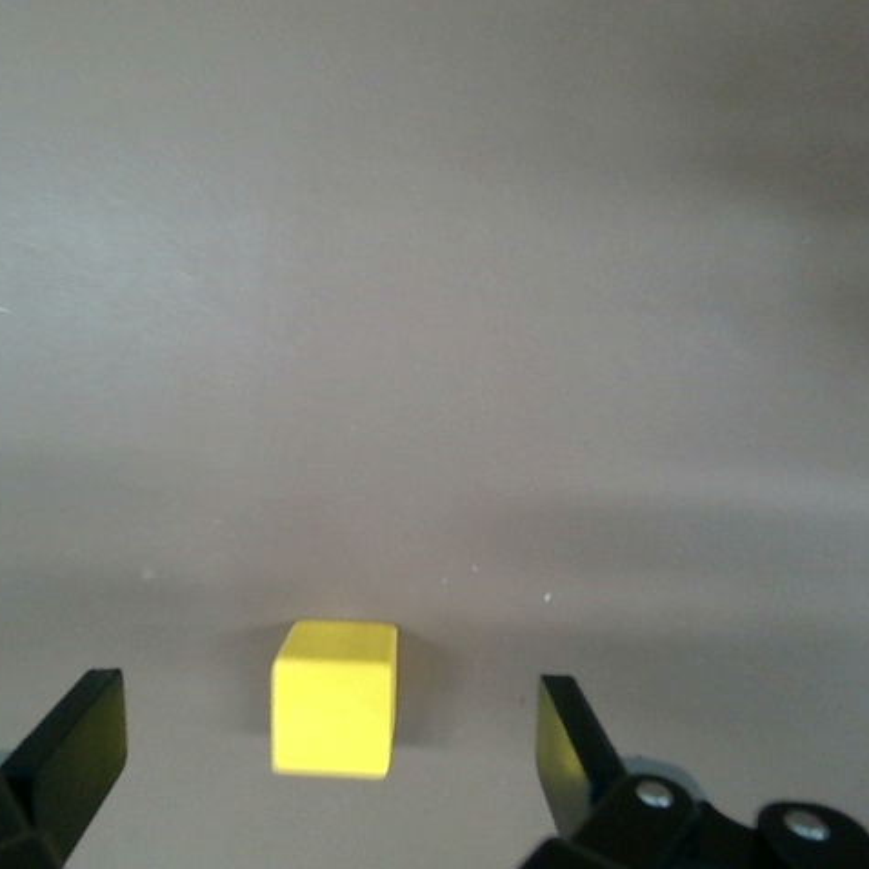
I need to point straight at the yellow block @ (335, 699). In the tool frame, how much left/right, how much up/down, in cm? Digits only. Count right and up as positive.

-0.8, -6.3

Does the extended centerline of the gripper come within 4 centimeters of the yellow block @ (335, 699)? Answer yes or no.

no

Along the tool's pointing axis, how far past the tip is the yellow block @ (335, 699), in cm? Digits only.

11.9

